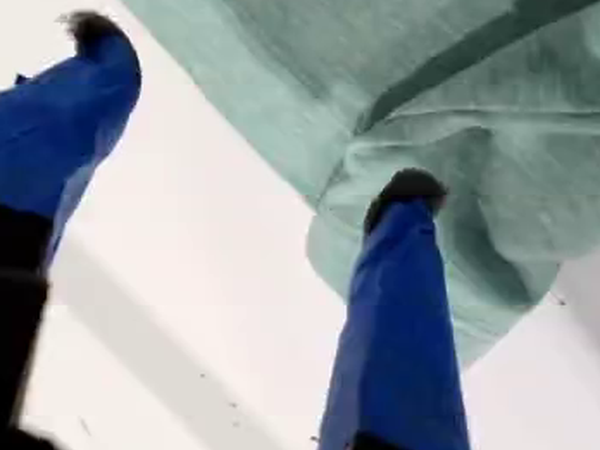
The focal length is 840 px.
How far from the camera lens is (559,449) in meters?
0.215

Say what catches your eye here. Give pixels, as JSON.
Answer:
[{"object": "t-shirt", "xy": [545, 9]}]

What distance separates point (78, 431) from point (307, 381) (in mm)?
120

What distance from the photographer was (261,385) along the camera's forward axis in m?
0.261

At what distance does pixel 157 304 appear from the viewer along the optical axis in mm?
261

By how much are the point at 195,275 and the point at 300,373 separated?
0.138 feet

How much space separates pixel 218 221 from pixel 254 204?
0.015 metres

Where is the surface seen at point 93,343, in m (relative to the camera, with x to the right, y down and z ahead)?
(-0.069, 0.040, 0.289)

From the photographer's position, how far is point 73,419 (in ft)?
1.062

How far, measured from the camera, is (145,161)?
228 millimetres

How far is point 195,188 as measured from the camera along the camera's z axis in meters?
0.225

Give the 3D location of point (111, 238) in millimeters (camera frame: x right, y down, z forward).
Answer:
(-55, 4, 253)

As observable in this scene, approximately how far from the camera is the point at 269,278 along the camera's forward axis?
232 millimetres

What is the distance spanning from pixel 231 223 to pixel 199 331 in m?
0.048

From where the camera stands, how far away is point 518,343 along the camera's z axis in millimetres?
203
